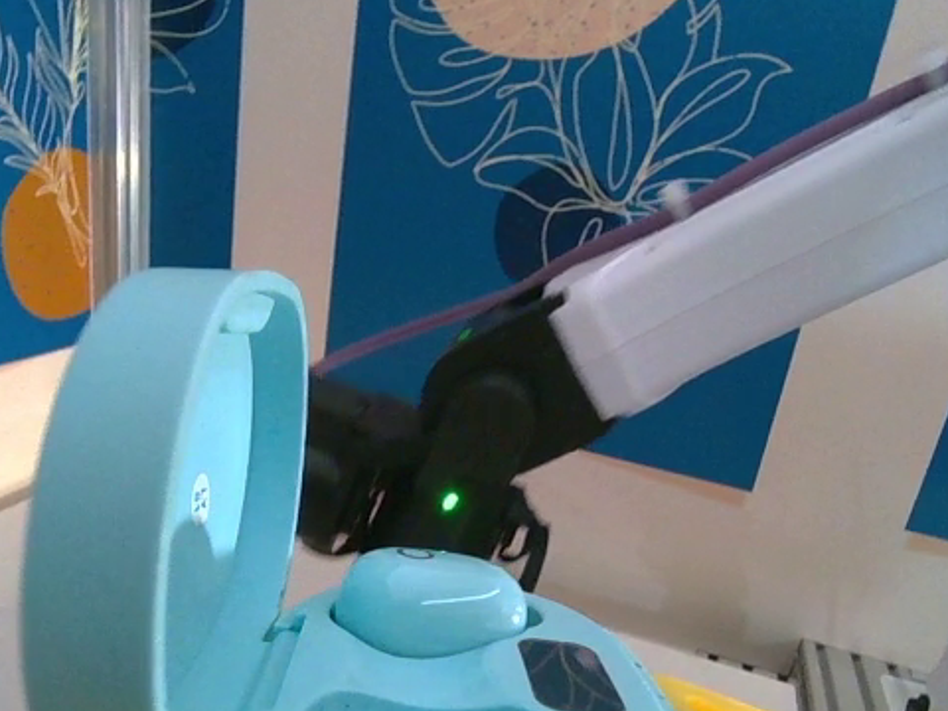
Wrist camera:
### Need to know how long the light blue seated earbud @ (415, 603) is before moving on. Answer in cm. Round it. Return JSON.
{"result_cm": 2}

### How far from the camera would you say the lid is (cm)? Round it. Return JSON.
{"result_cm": 5}

